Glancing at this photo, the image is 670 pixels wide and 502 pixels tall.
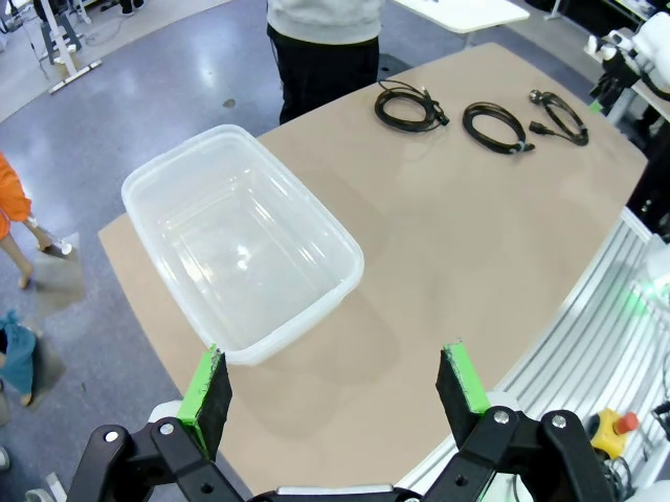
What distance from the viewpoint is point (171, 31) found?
2.60m

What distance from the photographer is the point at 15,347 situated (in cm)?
113.0

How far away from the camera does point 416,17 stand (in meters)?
2.72

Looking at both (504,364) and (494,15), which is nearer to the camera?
(504,364)

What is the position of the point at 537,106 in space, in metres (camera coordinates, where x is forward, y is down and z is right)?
(0.821, -0.390, 0.521)

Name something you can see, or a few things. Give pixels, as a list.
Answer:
- clear plastic tub [344, 282]

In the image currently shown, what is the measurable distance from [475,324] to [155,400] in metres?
1.21

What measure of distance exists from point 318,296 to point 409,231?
0.19m

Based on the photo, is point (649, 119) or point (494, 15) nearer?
point (494, 15)

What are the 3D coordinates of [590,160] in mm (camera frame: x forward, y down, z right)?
(737, -233, 610)

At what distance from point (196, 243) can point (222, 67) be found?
7.274ft

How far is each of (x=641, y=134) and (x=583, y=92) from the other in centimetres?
58.7

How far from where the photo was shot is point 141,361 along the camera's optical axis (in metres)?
1.32

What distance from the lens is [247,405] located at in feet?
1.51

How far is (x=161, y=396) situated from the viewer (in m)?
1.26

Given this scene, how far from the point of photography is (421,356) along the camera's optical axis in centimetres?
50.4

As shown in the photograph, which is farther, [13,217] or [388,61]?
[388,61]

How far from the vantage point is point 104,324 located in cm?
138.5
